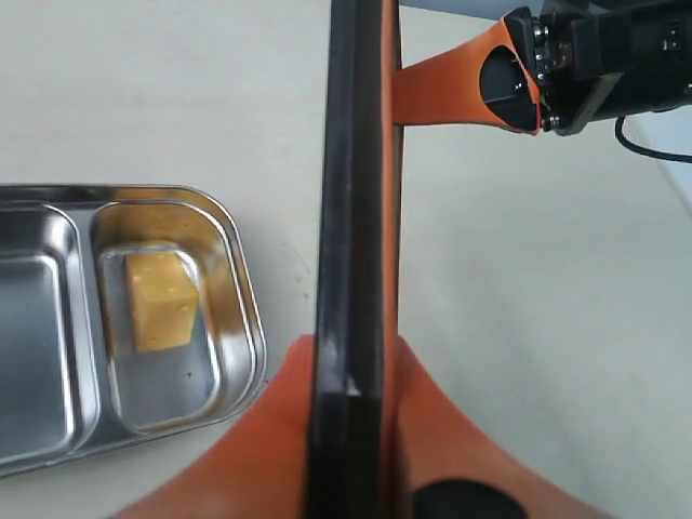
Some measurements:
The width across the cheese seen at (163, 302) works out to 4.3 cm.
Physically, the cheese seen at (163, 302) is about 6.8 cm in length.
